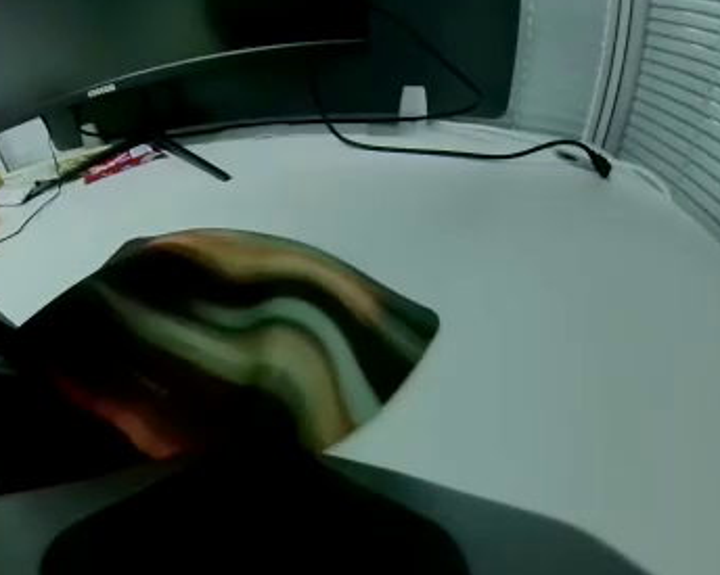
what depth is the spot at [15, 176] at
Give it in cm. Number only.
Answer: 34.3
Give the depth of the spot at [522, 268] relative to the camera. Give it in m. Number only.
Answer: 0.207
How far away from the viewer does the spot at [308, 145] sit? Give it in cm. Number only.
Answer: 36.2
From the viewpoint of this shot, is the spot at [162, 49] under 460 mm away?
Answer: yes
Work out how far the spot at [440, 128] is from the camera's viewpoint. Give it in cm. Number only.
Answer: 43.9
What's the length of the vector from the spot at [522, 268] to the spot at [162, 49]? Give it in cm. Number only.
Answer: 37.1
